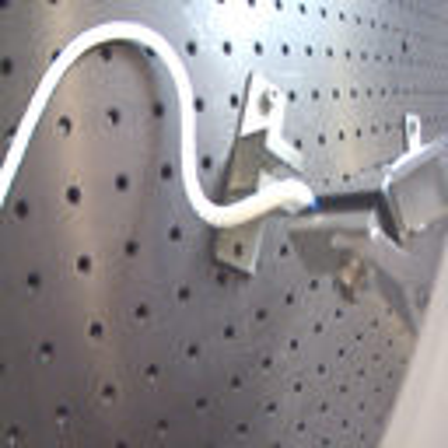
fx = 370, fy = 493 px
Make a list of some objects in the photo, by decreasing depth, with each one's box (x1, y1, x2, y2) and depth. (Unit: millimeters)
- metal bracket: [214, 74, 304, 273], 197 mm
- perforated metal pegboard: [0, 0, 448, 448], 172 mm

